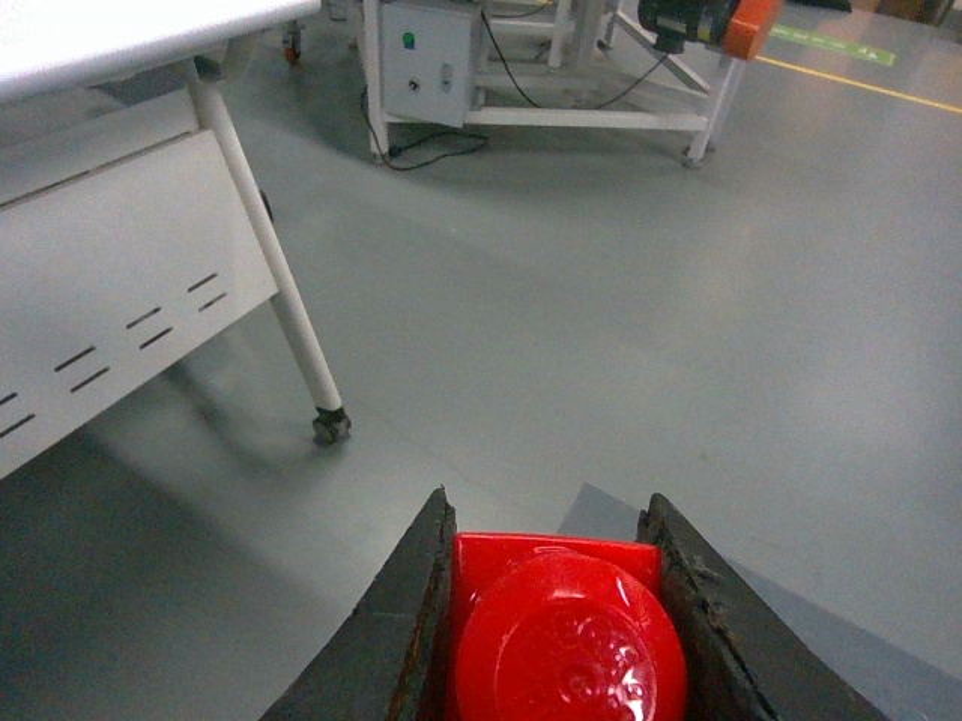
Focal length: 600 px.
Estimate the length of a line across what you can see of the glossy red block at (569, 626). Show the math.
Real size ≈ 2.9 cm
Opposite edges: (451, 626), (674, 626)
Apparent size = 674 - 451 = 223 px
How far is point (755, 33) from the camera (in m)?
1.682
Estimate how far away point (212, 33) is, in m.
0.600
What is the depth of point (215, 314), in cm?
86.1
